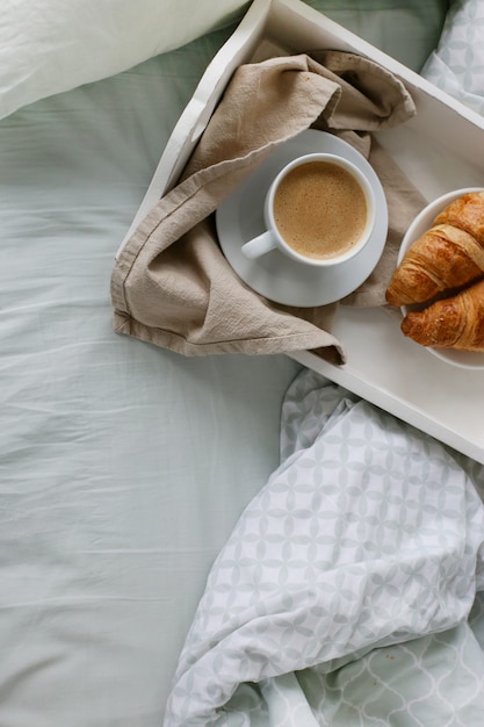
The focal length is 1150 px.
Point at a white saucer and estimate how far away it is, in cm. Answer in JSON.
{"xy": [276, 264], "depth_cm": 102.3}
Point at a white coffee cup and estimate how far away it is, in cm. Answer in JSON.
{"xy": [317, 211], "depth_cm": 99.9}
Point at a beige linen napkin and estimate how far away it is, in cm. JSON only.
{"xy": [225, 153], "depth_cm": 99.0}
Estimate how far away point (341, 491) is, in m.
1.011
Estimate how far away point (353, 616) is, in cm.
98.1
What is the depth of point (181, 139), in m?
0.951
